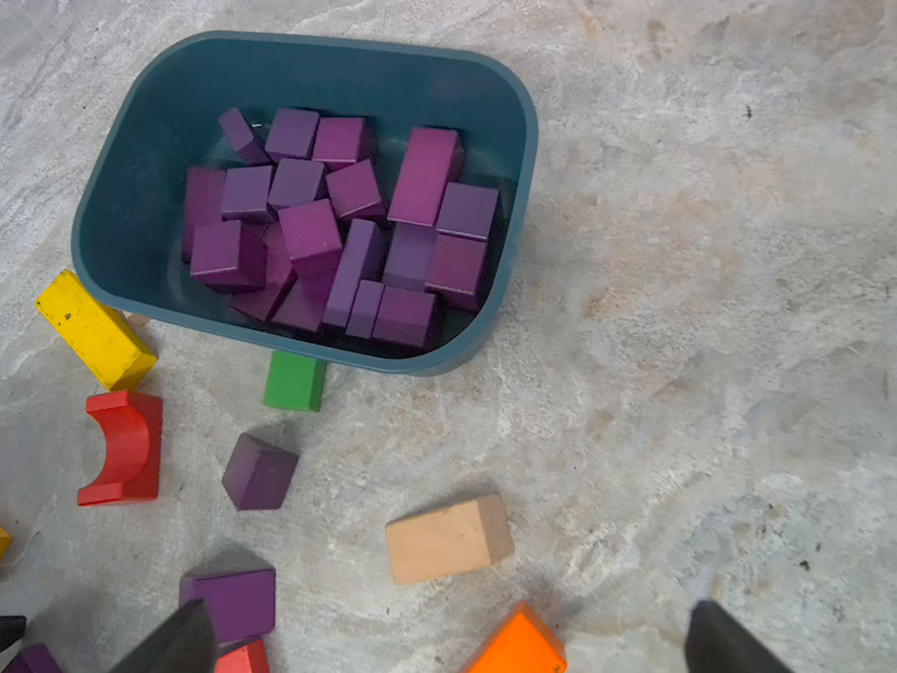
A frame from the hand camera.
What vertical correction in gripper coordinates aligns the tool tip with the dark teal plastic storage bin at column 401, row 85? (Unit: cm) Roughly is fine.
Shift 8 centimetres up.

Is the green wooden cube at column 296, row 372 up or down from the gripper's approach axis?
The gripper should go down.

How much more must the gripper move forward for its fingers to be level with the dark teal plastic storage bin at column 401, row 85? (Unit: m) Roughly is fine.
0.25 metres more.

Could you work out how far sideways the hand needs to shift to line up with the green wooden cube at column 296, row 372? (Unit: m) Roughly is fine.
0.10 metres to the left or so.

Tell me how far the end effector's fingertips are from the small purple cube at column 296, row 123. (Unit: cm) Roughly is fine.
I estimate 30 centimetres.

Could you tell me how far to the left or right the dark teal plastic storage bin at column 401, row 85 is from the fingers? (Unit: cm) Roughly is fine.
4 centimetres to the left.

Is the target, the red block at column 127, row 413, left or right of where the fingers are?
Left!

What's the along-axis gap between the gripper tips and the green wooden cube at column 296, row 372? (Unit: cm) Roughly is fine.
The green wooden cube at column 296, row 372: 19 centimetres.

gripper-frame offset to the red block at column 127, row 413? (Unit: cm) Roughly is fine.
It's 20 centimetres to the left, 8 centimetres down and 19 centimetres forward.

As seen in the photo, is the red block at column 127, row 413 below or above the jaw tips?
The red block at column 127, row 413 appears above the jaw tips in the photo.

